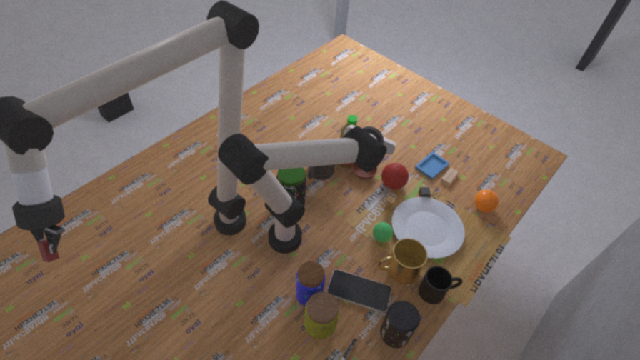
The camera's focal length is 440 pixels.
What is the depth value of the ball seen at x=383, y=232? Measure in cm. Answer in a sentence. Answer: The ball seen at x=383, y=232 has a depth from the camera of 118.6 centimetres.
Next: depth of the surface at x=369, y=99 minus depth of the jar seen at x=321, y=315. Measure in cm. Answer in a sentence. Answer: Behind the jar seen at x=321, y=315, at a greater camera distance, sits the surface at x=369, y=99, by 64.7 centimetres.
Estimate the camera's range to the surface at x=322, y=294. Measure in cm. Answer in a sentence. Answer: The surface at x=322, y=294 sits 100.6 centimetres from the camera.
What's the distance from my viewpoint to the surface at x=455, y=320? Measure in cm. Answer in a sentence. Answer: Seen from the camera, the surface at x=455, y=320 lies at a depth of 179.7 centimetres.
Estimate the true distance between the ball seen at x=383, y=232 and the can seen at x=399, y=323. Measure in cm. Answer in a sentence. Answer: The real-world distance between the ball seen at x=383, y=232 and the can seen at x=399, y=323 is approximately 28.3 centimetres.
